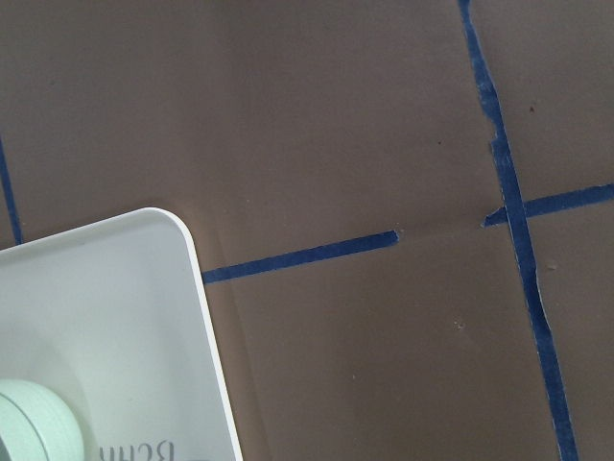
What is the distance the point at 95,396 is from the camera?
37.2cm

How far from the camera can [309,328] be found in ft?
1.029

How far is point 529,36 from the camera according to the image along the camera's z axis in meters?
0.262

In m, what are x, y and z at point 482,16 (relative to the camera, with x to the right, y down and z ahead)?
(0.106, -0.129, 0.269)

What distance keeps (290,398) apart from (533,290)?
18.0 centimetres

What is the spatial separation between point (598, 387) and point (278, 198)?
0.231 m

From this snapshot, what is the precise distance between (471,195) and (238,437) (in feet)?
0.797

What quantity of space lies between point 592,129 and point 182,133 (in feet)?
0.892

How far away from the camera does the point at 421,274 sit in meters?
0.288

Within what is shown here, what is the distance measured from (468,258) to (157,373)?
0.251 metres

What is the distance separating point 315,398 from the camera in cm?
31.5

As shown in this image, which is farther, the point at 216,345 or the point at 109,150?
the point at 109,150

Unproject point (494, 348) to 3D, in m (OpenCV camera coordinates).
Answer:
(0.116, 0.074, 0.277)

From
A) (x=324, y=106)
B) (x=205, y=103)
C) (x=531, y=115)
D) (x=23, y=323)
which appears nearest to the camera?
(x=531, y=115)

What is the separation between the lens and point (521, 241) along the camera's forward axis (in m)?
0.269

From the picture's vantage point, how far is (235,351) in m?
0.332

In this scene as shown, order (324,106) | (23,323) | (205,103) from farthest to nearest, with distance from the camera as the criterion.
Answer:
(23,323) → (205,103) → (324,106)

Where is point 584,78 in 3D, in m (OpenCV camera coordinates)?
(0.159, -0.087, 0.255)

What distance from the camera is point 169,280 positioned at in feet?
1.128

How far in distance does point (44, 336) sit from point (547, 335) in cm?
39.4

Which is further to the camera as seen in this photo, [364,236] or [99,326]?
[99,326]

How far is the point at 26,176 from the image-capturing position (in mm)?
387

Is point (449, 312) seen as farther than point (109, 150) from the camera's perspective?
No
